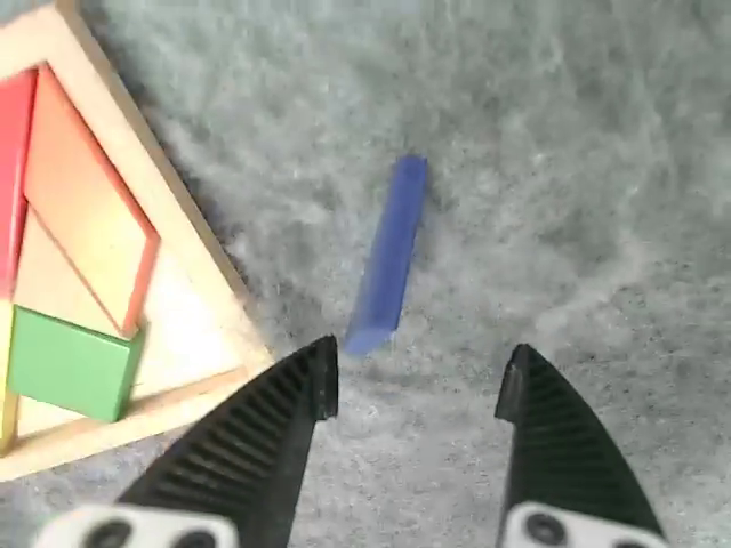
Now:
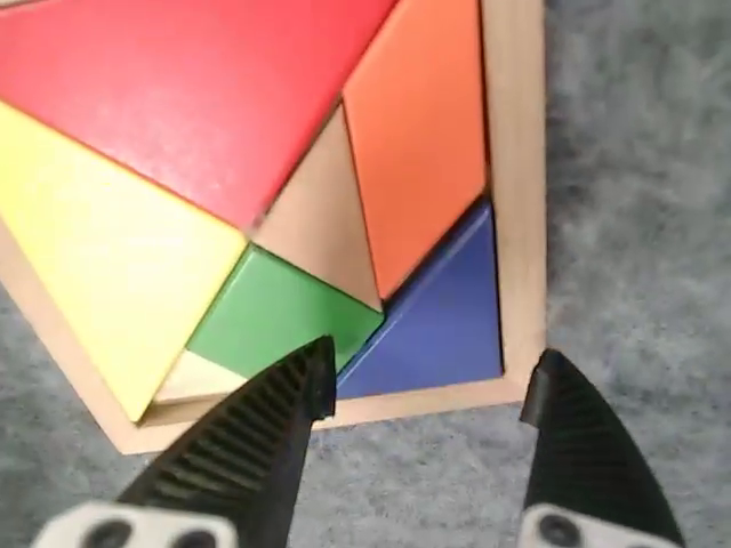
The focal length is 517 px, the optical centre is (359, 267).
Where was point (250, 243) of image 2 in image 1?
[15, 306]
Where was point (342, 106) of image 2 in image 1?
[29, 205]
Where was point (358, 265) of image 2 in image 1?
[93, 310]
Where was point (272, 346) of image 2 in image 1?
[62, 381]
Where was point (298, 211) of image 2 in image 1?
[35, 278]
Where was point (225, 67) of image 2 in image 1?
out of view
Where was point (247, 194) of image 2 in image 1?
out of view
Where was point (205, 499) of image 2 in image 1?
on the gripper
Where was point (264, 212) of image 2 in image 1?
[13, 283]
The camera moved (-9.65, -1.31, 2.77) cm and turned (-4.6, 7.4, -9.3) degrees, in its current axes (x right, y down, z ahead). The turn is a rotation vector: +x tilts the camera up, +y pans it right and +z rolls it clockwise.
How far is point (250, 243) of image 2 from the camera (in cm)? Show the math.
Match in image 1: (15, 306)
Lens distortion: small
Without the rotation = (15, 306) rotated by (4.6, -7.4, 9.3) degrees = (-90, 199)
Shift in x = -90 - 250 = -340 px
Pixels from centre = -90 - 359 = -449 px
Depth = (focal length * move right - pixels from centre * move ahead) / shift = (517 * (-9.65) - (-449) * 2.77) / (-340) = (-4989.05 - (-1243.73)) / (-340) = -3745.32 / (-340) = 11.0 cm
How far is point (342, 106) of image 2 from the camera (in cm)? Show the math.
Match in image 1: (29, 205)
Lens distortion: small
Without the rotation = (29, 205) rotated by (4.6, -7.4, 9.3) degrees = (-61, 89)
Shift in x = -61 - 342 = -403 px
Pixels from centre = -61 - 359 = -420 px
Depth = (focal length * move right - pixels from centre * move ahead) / shift = (517 * (-9.65) - (-420) * 2.77) / (-403) = (-4989.05 - (-1163.4)) / (-403) = -3825.65 / (-403) = 9.5 cm
